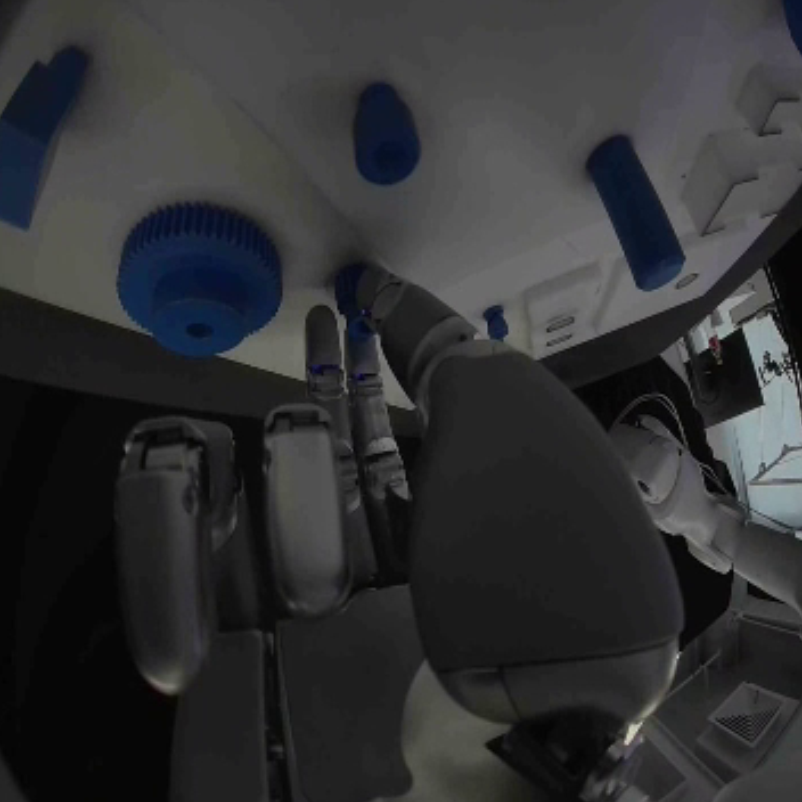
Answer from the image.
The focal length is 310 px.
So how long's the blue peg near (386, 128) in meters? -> That's around 0.018 m.
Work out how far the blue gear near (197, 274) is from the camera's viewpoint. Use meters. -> Depth: 0.074 m.
